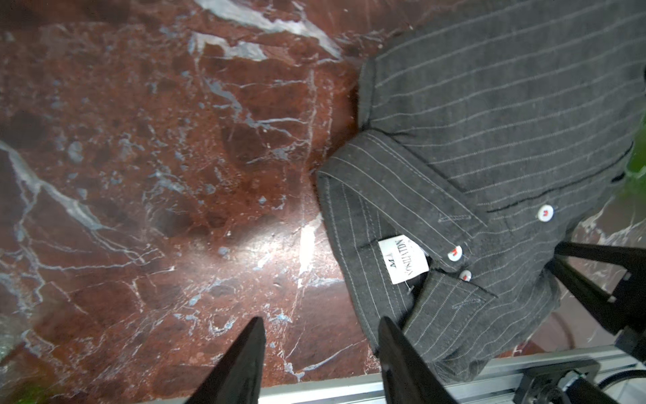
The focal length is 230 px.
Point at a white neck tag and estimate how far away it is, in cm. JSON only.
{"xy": [404, 260], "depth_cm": 16.3}
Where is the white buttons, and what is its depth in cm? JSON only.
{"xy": [545, 213], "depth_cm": 16.1}
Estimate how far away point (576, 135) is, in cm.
14.5
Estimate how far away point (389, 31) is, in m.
0.14
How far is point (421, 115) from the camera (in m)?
0.13
